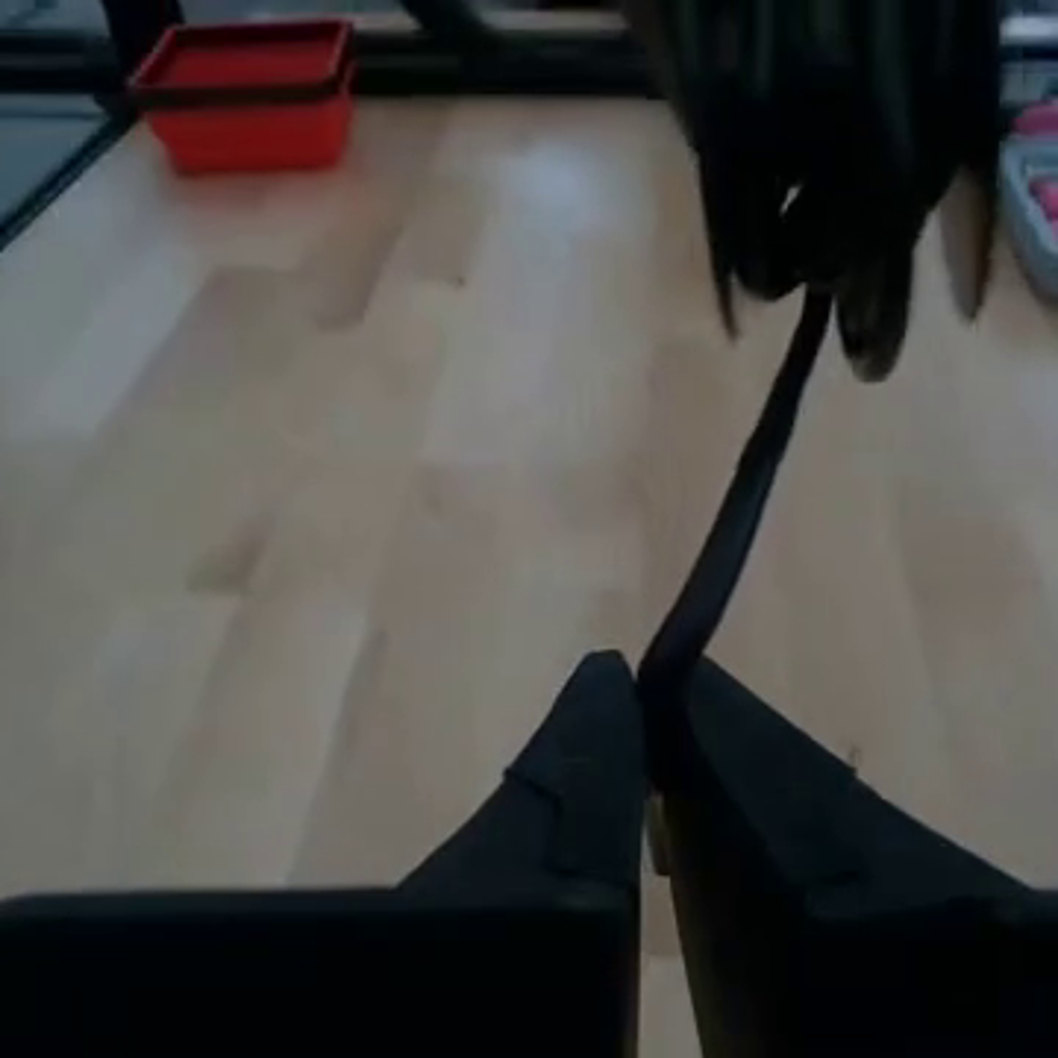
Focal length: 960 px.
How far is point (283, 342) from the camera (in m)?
0.415
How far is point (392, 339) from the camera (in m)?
0.416
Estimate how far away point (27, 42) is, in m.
0.660
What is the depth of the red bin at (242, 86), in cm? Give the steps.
Actual size ≈ 11.2 cm
Edges: (137, 100), (348, 92)
Size in the image = √((348 − 137)² + (100 − 92)²) = 211 px
Distance = focal length × actual size / size in the image = 960 × 11.2 / 211 = 51.0 cm
